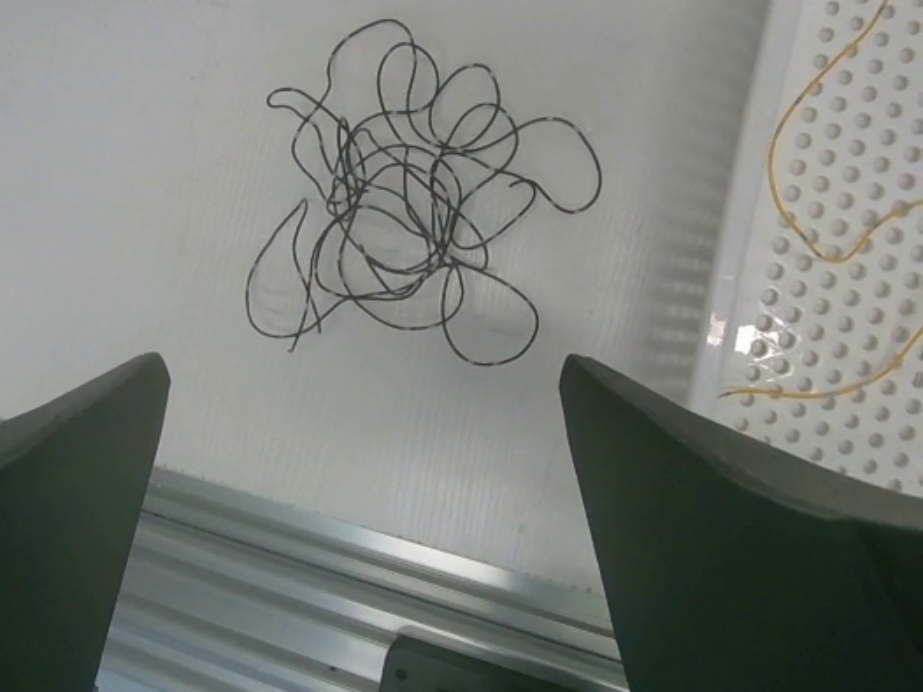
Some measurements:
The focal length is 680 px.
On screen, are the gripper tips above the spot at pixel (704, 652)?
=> yes
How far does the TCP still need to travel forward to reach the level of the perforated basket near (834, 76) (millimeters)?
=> 180 mm
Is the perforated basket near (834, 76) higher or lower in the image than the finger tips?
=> higher
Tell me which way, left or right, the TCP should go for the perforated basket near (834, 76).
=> right
